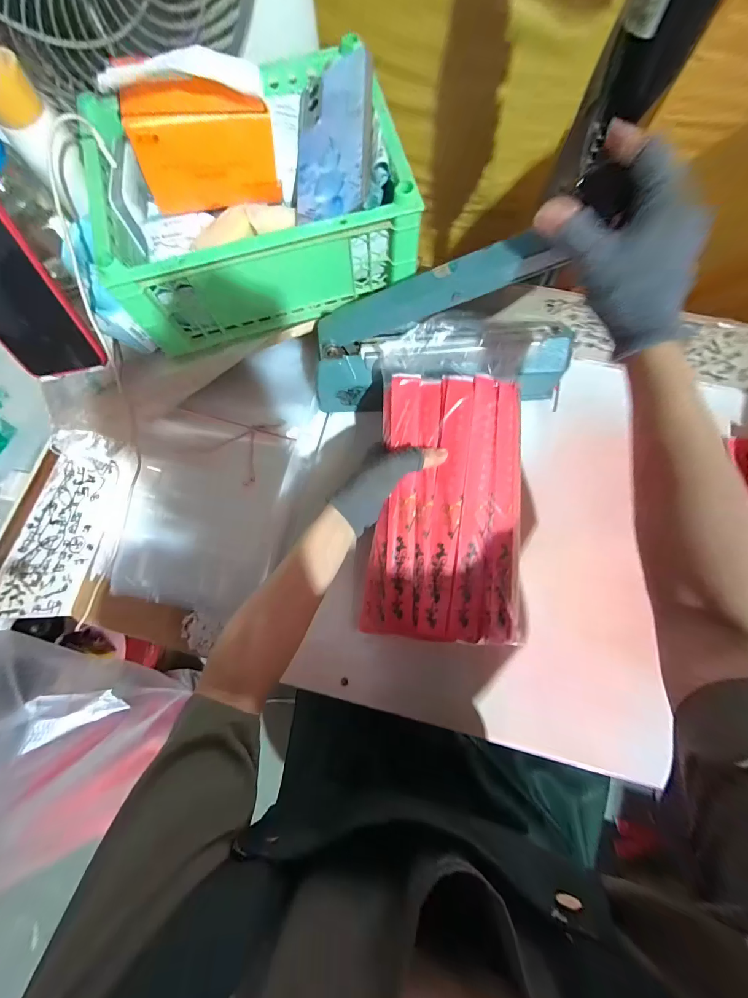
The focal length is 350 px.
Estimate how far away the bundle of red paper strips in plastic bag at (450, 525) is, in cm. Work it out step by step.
Edge pixels: (444, 378), (438, 640)
Real span parallel to the image plane ≈ 27.5 cm
Span in the image = √((444 − 438)² + (640 − 378)²) = 262 px
Distance = focal length × real span / span in the image = 350 × 27.5 / 262 = 36.7 cm
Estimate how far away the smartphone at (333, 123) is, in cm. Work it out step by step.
Edge pixels: (340, 53), (329, 218)
Real span parallel to the image plane ≈ 15.6 cm
Span in the image = √((340 − 329)² + (218 − 53)²) = 165 px
Distance = focal length × real span / span in the image = 350 × 15.6 / 165 = 33.1 cm
